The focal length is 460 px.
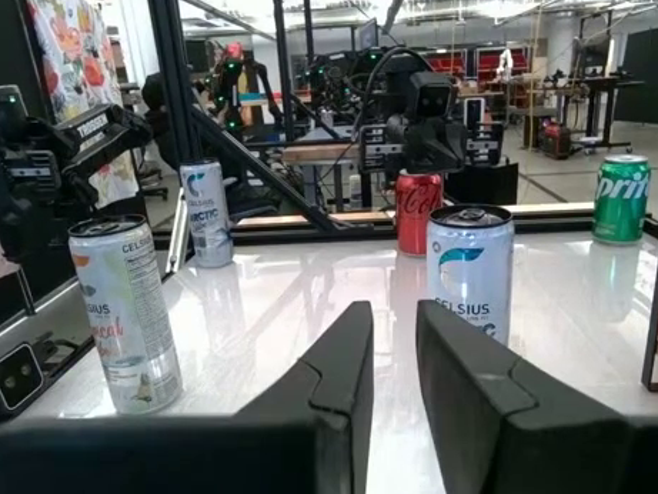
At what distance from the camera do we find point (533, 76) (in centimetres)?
510.2

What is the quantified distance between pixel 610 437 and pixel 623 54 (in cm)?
628.3

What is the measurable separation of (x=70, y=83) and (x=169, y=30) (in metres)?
2.372

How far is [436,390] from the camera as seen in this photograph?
0.285 ft

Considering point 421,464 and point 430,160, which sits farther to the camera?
point 430,160

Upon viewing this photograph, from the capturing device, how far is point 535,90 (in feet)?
16.890

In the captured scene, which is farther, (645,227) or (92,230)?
(645,227)

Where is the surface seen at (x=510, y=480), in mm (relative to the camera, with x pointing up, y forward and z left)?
(-29, 56, -23)

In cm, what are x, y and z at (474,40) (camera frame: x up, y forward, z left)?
(235.5, 519.0, -166.6)

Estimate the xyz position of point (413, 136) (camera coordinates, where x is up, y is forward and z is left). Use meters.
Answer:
(0.133, 0.551, -0.102)

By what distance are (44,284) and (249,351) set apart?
9.250ft

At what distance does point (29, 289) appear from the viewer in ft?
8.716

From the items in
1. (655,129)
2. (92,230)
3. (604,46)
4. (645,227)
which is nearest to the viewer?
(92,230)

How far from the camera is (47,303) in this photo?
2783 mm

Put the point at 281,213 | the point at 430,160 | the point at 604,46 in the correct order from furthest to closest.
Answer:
the point at 604,46 > the point at 281,213 > the point at 430,160

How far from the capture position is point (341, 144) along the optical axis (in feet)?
6.902

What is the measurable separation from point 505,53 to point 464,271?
220.30 inches

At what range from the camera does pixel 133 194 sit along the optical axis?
3.688 m

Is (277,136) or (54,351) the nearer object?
(54,351)

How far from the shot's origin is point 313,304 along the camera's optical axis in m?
0.558

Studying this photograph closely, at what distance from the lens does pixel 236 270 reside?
69.2cm

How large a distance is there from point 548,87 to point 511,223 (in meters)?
5.645

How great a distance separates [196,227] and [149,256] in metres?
0.330
